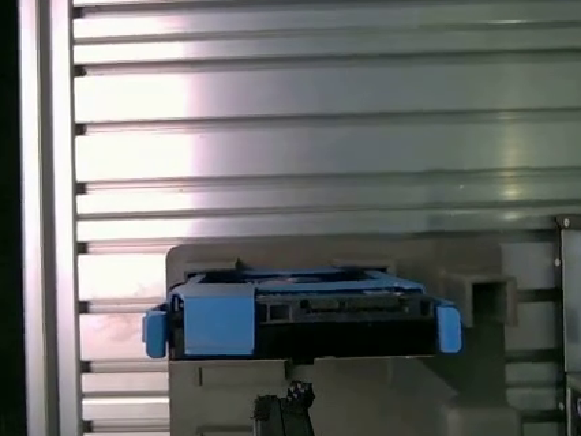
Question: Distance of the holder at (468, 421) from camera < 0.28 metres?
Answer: yes

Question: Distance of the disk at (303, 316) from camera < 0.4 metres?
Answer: yes

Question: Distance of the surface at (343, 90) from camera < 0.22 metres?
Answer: no

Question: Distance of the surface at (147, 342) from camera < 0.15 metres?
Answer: no

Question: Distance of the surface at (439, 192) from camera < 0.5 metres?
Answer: yes

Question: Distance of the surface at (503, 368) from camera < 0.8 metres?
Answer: yes

